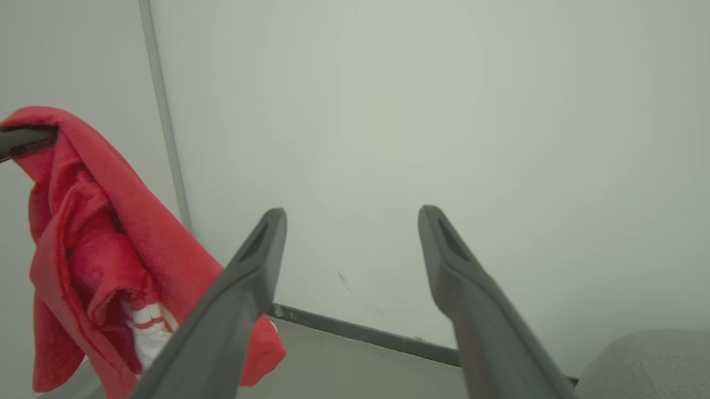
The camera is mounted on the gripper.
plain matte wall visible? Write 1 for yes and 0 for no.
1
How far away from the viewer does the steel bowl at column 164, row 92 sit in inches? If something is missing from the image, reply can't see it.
can't see it
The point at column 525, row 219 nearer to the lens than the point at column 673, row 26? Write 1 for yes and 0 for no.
0
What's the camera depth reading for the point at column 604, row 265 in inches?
about 25.1 inches
